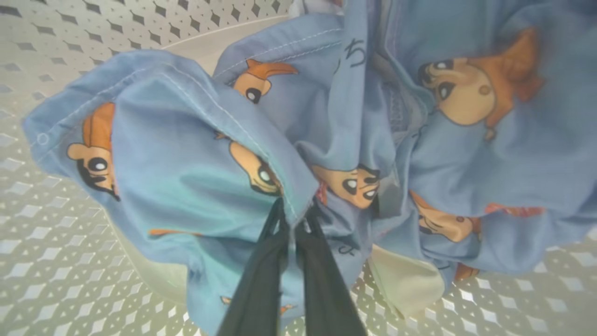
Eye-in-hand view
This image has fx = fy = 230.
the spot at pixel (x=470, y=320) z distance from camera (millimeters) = 114
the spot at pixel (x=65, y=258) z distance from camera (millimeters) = 113
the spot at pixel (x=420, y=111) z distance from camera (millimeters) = 81
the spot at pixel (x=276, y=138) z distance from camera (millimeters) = 81
